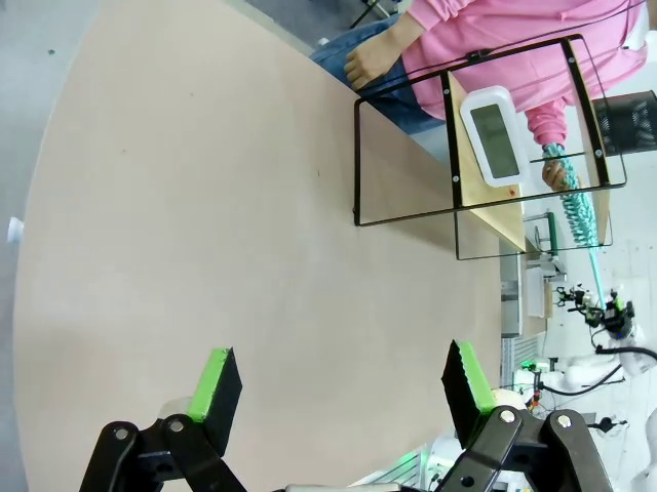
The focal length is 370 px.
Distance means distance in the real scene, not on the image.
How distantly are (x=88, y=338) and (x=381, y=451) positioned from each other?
0.439m

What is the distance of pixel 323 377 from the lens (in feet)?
1.388

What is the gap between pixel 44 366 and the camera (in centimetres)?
19.1

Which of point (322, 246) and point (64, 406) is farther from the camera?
point (322, 246)

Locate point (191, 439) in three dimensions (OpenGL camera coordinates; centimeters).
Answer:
(-3.9, -4.7, -8.7)

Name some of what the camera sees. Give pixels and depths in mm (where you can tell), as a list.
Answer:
- black mesh cup [631, 122]
- teal duster [577, 217]
- beige table [186, 205]: 302 mm
- white clock [492, 138]: 448 mm
- person [493, 31]: 513 mm
- shelf [477, 200]: 444 mm

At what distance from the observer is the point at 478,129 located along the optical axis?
1.472ft

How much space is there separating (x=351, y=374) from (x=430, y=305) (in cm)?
28.2

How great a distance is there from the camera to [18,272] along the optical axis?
184 millimetres

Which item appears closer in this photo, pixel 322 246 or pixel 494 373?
pixel 322 246

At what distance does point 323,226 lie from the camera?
1.483 ft

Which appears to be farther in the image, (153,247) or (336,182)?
(336,182)

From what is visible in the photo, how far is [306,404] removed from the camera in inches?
15.52

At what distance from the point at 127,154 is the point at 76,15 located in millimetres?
909

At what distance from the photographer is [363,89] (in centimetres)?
66.3

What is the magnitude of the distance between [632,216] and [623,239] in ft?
0.686

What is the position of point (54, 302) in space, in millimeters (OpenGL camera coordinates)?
(-194, -26, -204)

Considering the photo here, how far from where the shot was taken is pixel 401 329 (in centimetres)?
58.5
